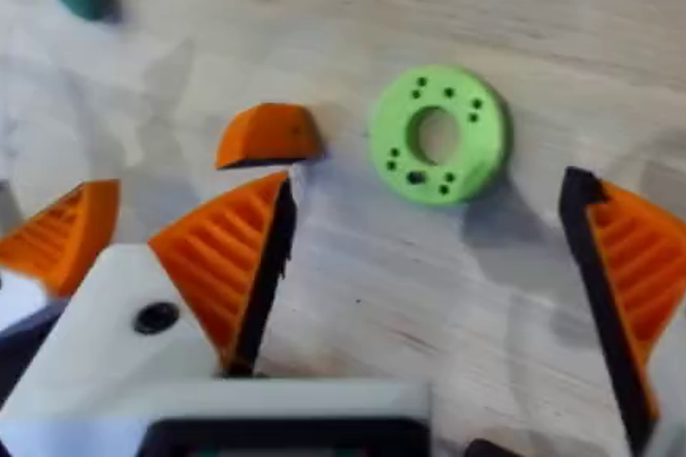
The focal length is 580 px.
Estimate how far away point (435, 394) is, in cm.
39.4
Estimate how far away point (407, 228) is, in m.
0.39
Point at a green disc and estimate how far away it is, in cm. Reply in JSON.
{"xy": [432, 87], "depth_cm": 35.9}
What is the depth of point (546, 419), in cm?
36.0
